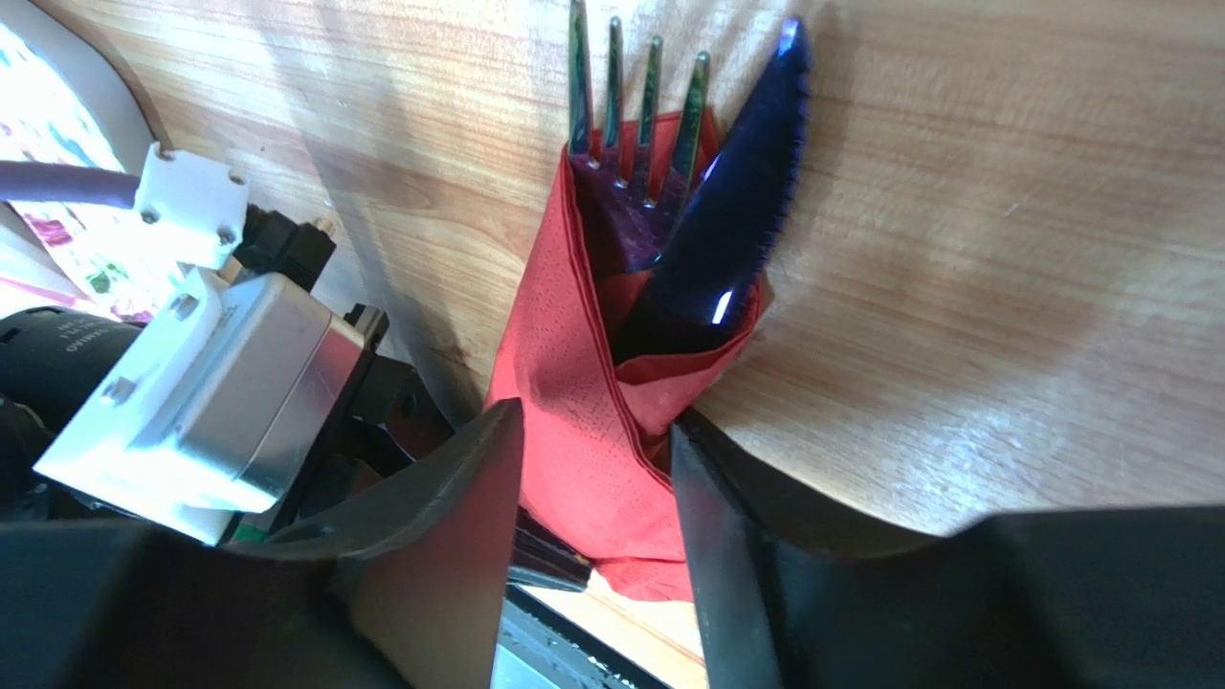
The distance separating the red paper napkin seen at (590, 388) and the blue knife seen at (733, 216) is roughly 51 millimeters.
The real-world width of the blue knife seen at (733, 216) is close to 15 millimeters.
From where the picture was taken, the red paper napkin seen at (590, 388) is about 133 millimeters away.
